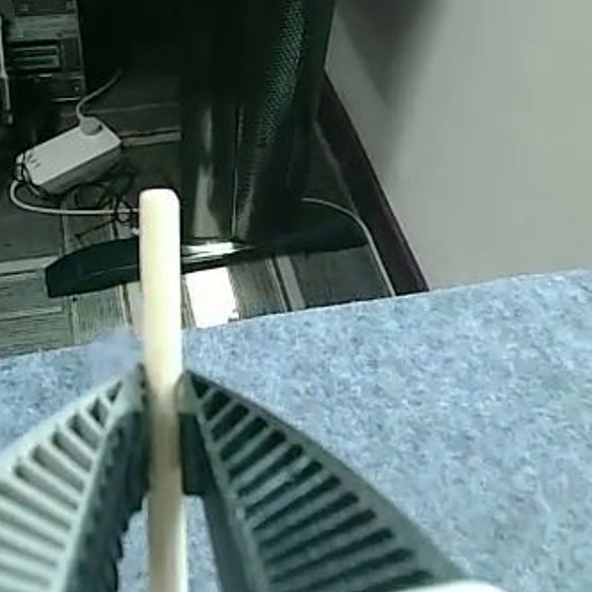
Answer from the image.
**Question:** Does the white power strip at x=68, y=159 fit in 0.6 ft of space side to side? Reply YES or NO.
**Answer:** YES

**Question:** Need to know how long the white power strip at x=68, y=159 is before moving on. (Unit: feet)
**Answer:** 0.5 ft

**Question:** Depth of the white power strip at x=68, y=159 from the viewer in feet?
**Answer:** 4.2 ft

